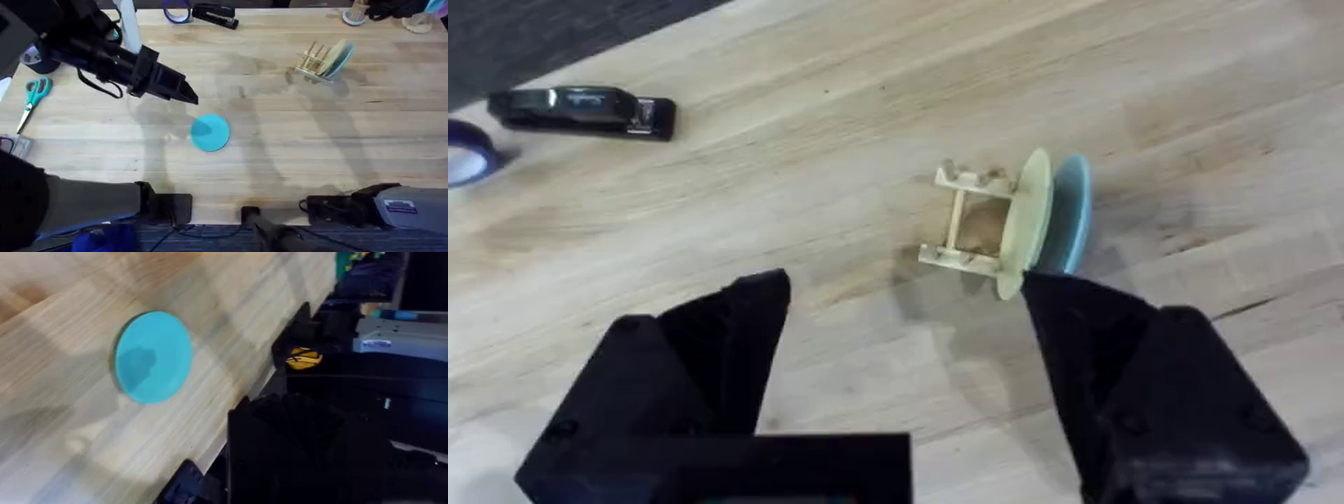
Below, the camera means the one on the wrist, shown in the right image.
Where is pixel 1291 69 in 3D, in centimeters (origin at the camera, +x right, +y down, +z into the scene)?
(32.2, -14.5, 42.2)

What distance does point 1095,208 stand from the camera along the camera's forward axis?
43.5cm

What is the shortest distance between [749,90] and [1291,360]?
20.49 inches

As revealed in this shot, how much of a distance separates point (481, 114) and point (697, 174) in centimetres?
25.5

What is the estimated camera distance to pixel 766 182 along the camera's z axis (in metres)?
0.481

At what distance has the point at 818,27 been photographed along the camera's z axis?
0.488 metres

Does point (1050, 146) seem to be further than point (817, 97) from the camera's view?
No

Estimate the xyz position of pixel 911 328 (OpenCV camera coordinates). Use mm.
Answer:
(8, 73, 448)

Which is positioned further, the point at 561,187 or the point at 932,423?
the point at 561,187

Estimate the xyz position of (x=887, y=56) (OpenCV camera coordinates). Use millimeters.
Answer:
(-14, -174, 475)

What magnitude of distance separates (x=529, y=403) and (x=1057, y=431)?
1.623 feet

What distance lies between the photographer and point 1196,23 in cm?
43.7

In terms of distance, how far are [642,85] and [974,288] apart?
383 millimetres

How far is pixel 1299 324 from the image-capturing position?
0.404 m

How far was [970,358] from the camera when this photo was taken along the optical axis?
1.439 ft

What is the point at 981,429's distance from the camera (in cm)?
43.2

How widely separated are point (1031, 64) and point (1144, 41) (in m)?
0.096

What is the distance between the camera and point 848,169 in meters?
0.470

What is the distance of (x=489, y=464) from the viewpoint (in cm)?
49.6

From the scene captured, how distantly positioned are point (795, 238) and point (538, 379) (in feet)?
0.956

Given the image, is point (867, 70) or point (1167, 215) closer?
point (1167, 215)
